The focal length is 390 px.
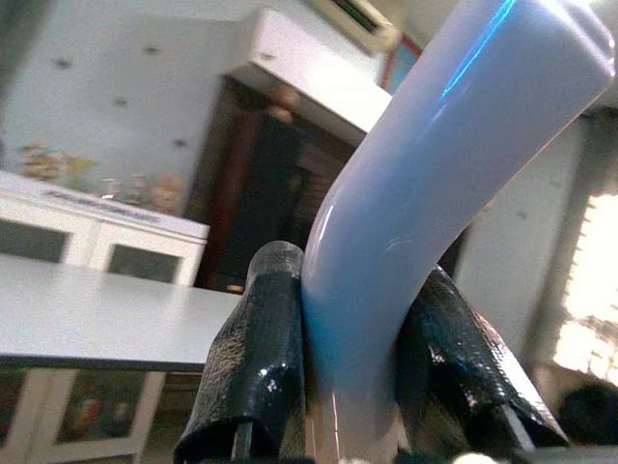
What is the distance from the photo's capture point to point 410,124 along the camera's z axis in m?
0.060

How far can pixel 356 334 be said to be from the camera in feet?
0.222

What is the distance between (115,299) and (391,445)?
936 millimetres

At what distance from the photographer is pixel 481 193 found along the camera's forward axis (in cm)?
6.1

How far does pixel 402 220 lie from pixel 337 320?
0.020 metres

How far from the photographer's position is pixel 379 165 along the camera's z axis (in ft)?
0.203

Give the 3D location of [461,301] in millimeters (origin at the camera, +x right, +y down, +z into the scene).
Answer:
(26, 13, 67)

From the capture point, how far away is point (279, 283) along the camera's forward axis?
7.3 cm

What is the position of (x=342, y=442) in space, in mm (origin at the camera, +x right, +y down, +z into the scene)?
(7, 41, 75)

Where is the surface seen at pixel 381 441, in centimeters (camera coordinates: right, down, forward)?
(1.4, 4.1, 7.6)

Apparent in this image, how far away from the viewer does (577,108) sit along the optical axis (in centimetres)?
6.3

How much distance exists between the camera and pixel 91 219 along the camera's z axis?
103.9cm

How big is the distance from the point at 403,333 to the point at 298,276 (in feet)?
0.072

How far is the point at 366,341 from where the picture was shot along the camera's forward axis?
6.8 cm

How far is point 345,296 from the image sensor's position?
0.215ft

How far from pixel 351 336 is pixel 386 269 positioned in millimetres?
14
